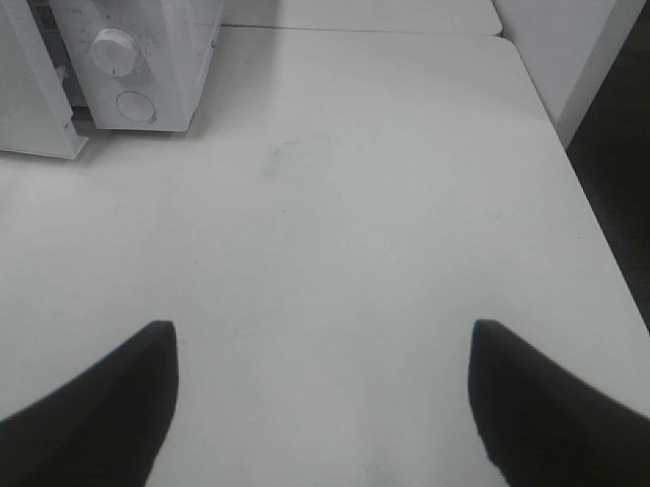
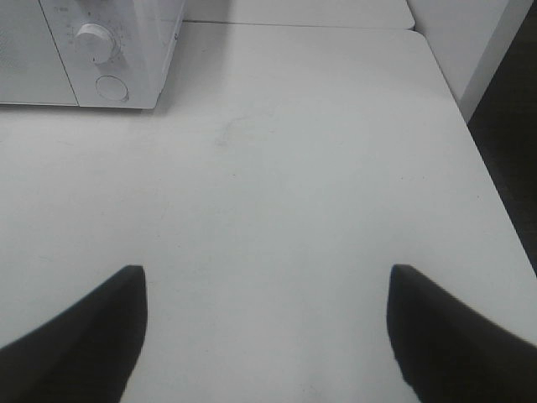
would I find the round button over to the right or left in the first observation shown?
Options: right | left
left

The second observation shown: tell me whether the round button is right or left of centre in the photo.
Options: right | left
left

